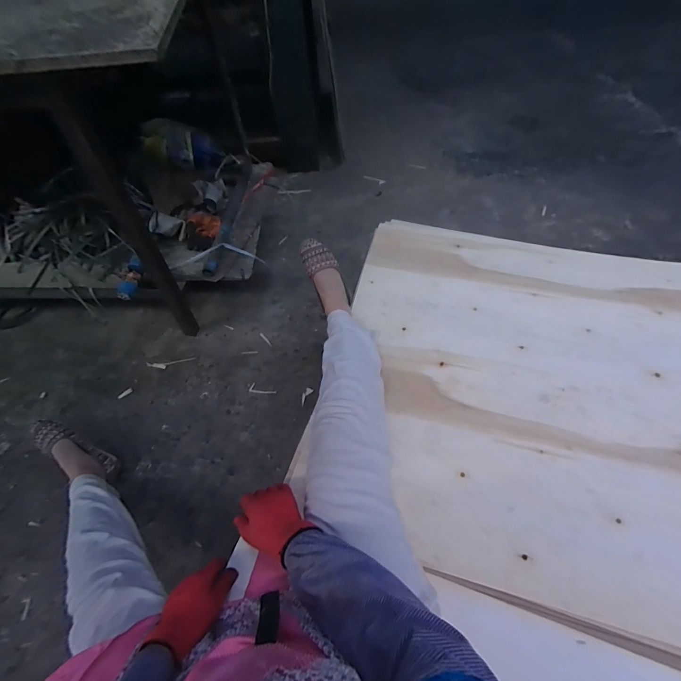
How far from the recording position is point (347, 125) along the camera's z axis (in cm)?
201.9

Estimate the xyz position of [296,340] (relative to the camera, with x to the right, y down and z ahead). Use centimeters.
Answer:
(-14.9, 0.1, 117.6)

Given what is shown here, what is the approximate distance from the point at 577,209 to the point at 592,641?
1.591 meters

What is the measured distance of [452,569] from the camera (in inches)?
21.83

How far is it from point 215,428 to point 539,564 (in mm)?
836

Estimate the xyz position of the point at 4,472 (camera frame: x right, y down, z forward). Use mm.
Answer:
(-963, 379, 984)

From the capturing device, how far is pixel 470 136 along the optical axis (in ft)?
6.559

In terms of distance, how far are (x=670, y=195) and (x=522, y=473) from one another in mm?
1721

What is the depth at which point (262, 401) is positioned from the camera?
1.046 metres

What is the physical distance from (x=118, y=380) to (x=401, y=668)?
3.726ft

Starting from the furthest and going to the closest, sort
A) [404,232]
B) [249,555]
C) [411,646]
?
[404,232] → [249,555] → [411,646]

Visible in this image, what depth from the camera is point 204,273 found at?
1068 millimetres

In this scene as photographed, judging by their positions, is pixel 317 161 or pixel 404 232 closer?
pixel 404 232

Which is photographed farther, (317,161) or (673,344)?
(317,161)

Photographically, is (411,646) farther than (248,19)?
No

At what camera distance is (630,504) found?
0.587 metres

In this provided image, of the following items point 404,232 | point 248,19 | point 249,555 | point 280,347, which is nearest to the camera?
point 249,555

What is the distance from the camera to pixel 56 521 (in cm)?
90.4

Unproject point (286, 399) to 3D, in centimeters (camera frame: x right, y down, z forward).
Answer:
(-16.3, 17.9, 103.7)

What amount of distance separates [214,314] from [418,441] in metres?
0.910

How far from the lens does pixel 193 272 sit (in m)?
1.086

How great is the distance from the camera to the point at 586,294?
864 mm

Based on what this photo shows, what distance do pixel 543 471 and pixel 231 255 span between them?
101.5 centimetres
